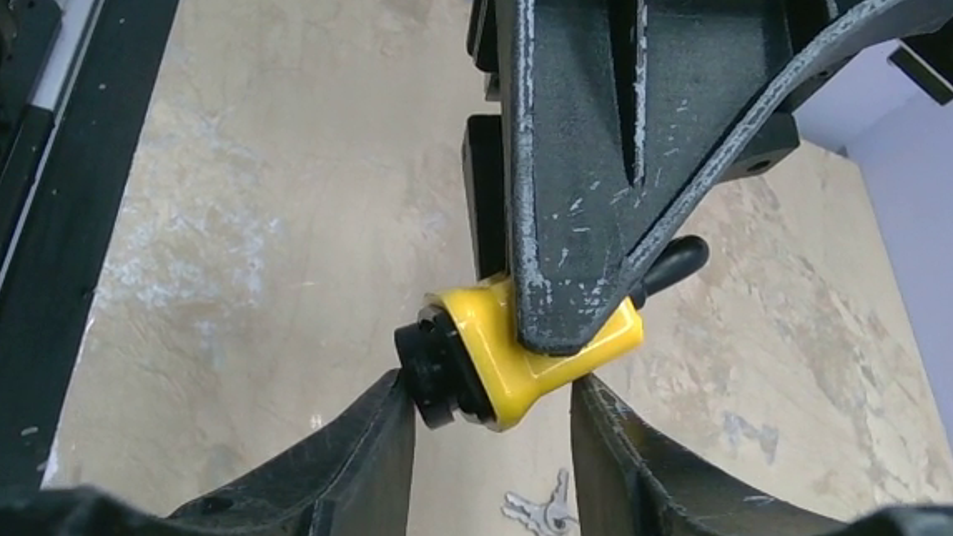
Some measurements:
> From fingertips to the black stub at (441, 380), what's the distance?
0.025 m
